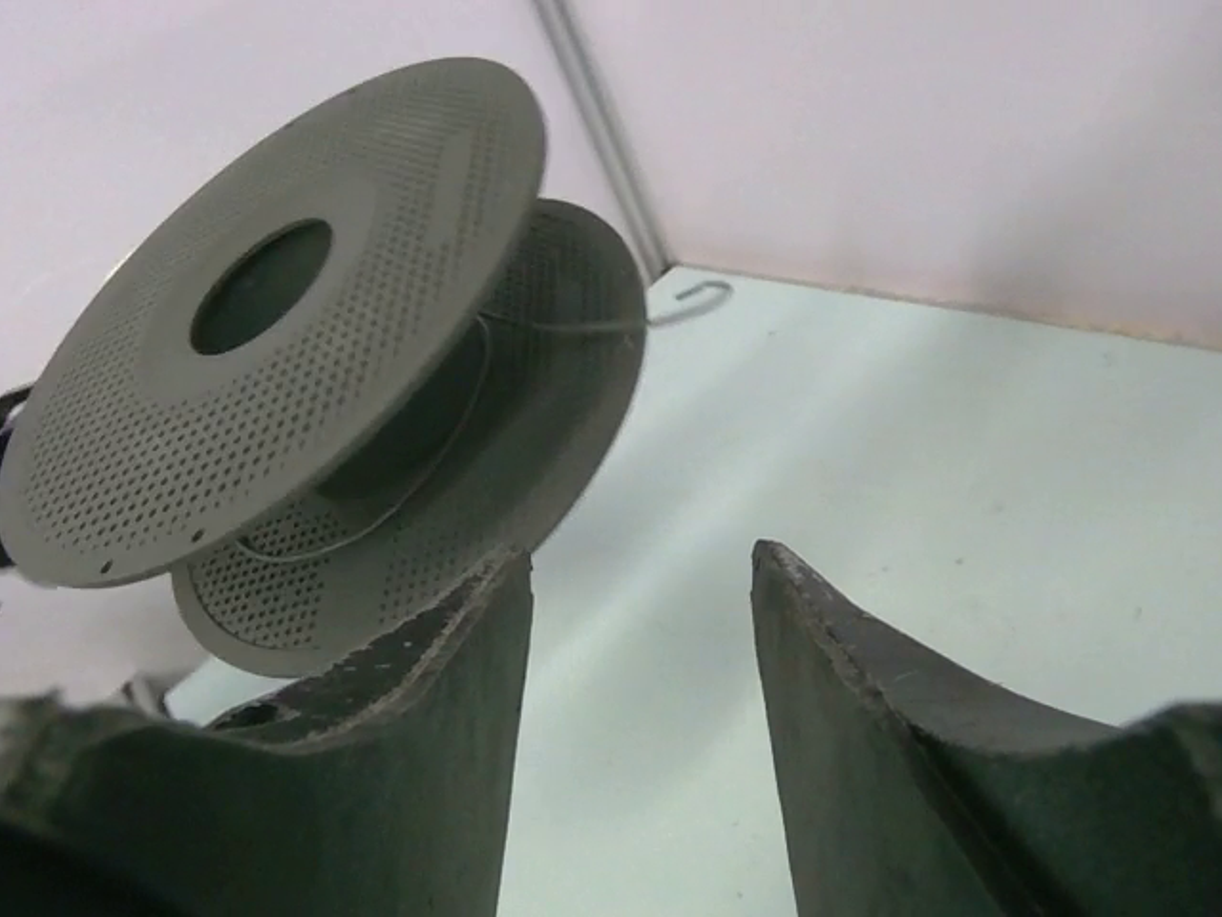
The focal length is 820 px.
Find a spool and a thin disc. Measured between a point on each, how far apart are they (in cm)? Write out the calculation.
Spool: pixel (314, 425), depth ≈ 18.7 cm
Thin disc: pixel (241, 358), depth ≈ 21.8 cm
Gap across the image ≈ 3.8 cm
Depth gap = 21.8 − 18.7 = 3.1 cm
Total distance = √(gap across the image² + depth gap²) = √(3.8² + 3.1²) = 4.9 cm
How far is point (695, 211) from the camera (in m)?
0.926
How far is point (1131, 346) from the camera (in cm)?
61.8
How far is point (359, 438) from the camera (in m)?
0.179
